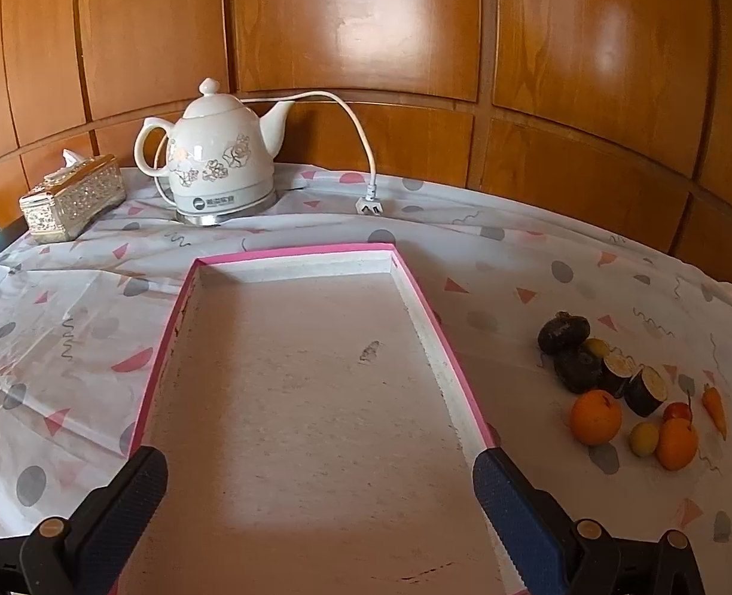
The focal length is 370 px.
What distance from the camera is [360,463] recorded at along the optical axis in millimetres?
189

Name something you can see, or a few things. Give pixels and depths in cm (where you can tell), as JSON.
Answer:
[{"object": "gold tissue box", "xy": [75, 195], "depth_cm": 43.1}, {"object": "white floral electric kettle", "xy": [215, 159], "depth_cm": 40.5}, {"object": "pink-edged shallow box", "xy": [418, 297], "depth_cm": 27.5}, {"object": "small carrot", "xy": [714, 403]}]

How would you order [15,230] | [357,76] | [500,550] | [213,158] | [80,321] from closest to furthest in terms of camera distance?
[500,550] → [80,321] → [213,158] → [357,76] → [15,230]

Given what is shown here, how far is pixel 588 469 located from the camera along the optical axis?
0.632 ft

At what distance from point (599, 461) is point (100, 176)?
2.424 ft

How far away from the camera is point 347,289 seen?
324mm

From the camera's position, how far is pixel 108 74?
0.493 meters

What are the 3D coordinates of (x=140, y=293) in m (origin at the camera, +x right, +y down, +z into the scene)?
(-0.222, -0.009, 0.317)

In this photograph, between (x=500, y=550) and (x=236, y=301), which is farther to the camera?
(x=236, y=301)

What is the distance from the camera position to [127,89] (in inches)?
20.22

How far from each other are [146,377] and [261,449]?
0.371 ft

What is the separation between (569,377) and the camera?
9.78 inches

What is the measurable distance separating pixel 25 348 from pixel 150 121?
13.31 inches

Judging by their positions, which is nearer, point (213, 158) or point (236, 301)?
point (236, 301)

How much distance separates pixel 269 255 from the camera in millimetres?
327

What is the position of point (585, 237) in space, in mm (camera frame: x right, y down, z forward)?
(320, -95, 463)

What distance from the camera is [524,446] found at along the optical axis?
20.7 centimetres

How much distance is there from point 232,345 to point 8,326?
0.986ft
